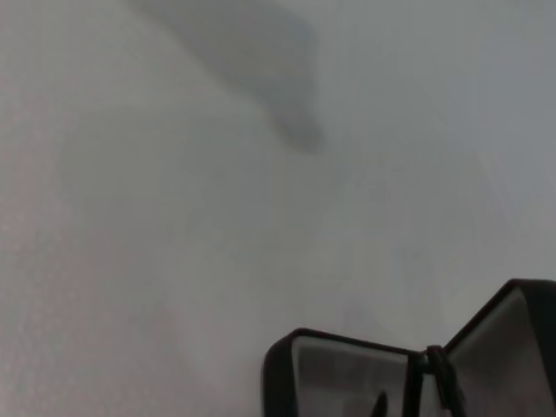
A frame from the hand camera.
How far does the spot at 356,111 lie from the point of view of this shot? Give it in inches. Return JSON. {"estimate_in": 12.1}
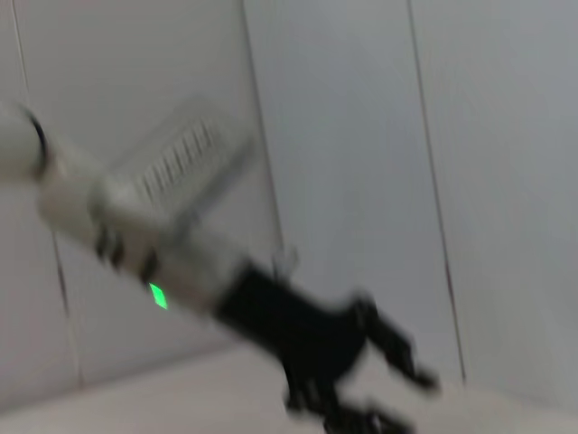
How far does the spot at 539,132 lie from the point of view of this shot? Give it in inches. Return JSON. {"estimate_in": 20.5}
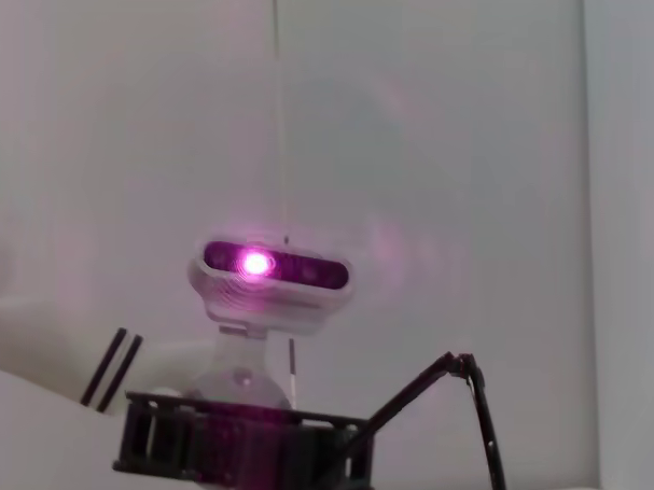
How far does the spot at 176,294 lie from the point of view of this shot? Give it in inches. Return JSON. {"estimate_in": 30.2}
